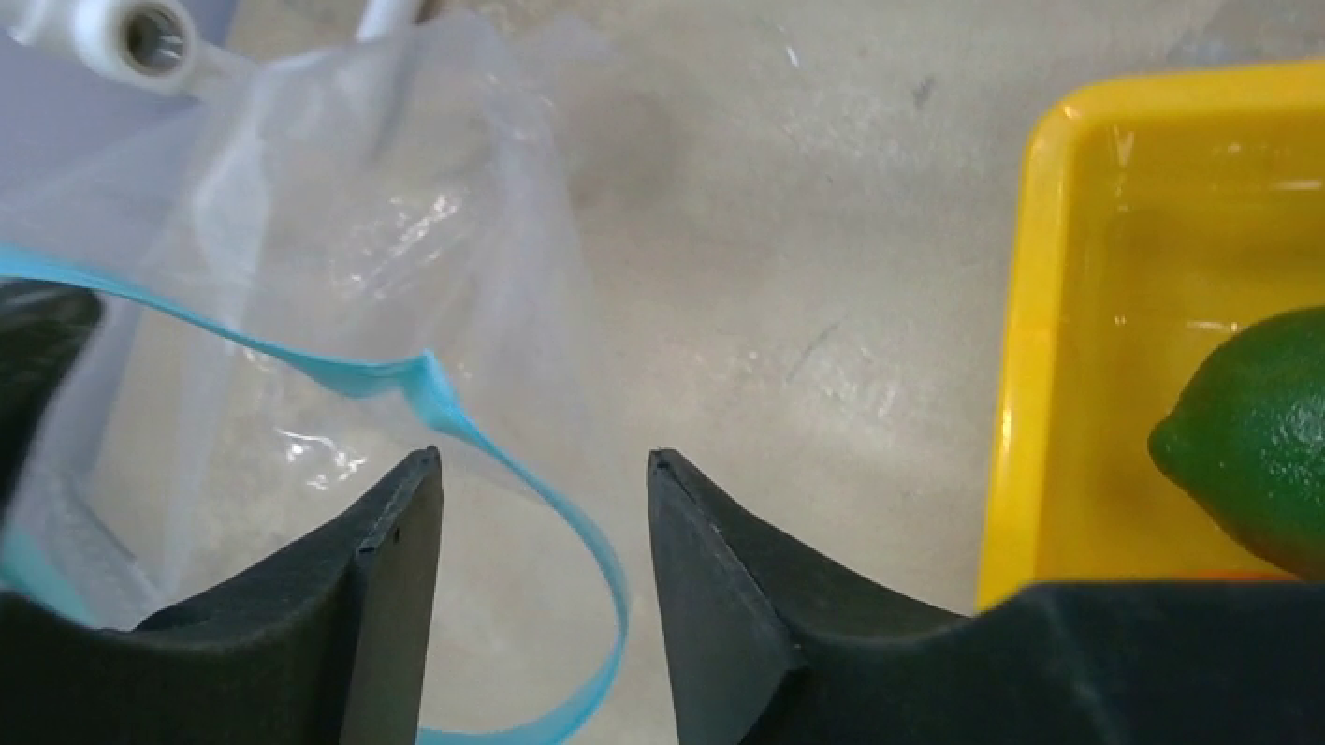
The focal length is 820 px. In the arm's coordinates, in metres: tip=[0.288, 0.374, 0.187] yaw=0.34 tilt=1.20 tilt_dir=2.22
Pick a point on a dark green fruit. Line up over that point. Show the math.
Dark green fruit: pixel (1241, 442)
Going straight down, the gripper lands at: (840, 522)
Gap right in the image ≈ 0.107 m
Gap up in the image ≈ 0.011 m
Image right, in the arm's axes = (cos(yaw), sin(yaw)) = (cos(0.34), sin(0.34)) = (0.943, 0.333)
Image up, in the arm's axes = (-sin(yaw), cos(yaw)) = (-0.333, 0.943)
Move = gap right · image right + gap up · image up = 0.107 · (0.943, 0.333) + 0.011 · (-0.333, 0.943) = (0.097, 0.046) m
Goal = tip + move = (0.288, 0.374) + (0.097, 0.046) = (0.385, 0.420) m
Length of the move = √(0.097² + 0.046²) = 0.107 m
Lined up before moving (within 0.02 m)? 0.107 ≥ 0.02, so no
